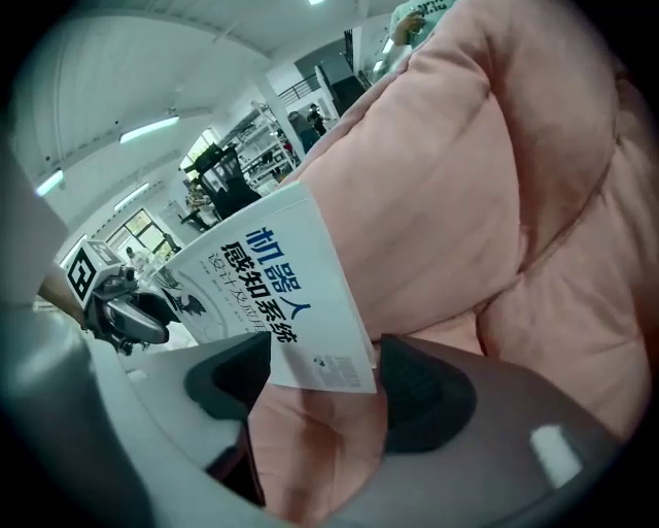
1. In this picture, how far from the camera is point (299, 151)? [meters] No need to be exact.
3.06 m
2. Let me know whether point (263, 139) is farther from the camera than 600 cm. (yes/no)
no
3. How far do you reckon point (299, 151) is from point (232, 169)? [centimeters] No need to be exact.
254 cm
